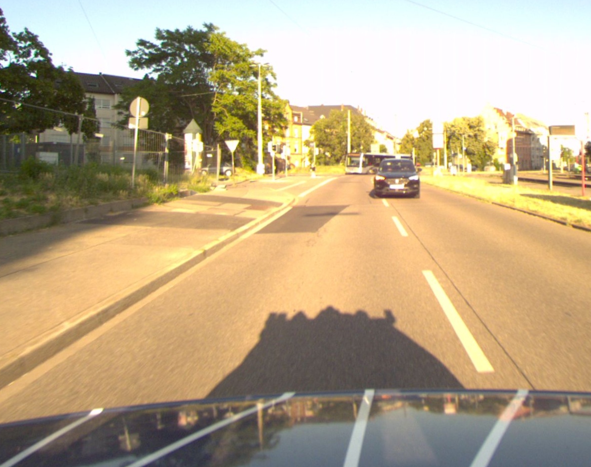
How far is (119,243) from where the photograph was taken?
902 cm

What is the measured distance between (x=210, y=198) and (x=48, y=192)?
595cm

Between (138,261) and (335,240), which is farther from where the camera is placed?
(335,240)

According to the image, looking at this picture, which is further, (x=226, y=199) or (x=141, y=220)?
(x=226, y=199)

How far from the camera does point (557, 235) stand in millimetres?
8715

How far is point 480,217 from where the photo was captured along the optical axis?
11.9m

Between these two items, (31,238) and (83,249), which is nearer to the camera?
(83,249)

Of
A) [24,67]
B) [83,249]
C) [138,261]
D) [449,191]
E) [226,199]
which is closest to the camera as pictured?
[138,261]

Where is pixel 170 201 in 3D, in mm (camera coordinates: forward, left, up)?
(15266, 3802, 1111)

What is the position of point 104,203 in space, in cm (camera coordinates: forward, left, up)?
(1233, 460, 85)

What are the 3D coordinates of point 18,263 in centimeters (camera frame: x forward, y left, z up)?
(767, 398, -37)

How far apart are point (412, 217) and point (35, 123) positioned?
104 ft

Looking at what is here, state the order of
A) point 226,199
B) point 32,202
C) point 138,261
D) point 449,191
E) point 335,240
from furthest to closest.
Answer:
point 449,191 > point 226,199 > point 32,202 > point 335,240 > point 138,261

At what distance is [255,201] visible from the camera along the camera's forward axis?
16.9m

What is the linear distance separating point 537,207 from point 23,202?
13995mm

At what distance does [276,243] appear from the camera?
381 inches

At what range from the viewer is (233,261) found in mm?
8121

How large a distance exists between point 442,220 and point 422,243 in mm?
3287

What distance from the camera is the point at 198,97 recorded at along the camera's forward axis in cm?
5621

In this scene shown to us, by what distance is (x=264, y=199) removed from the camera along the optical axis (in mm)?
17931

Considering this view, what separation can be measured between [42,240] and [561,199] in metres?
16.6

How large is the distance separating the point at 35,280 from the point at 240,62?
53266 millimetres

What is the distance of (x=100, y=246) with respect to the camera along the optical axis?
29.2 feet
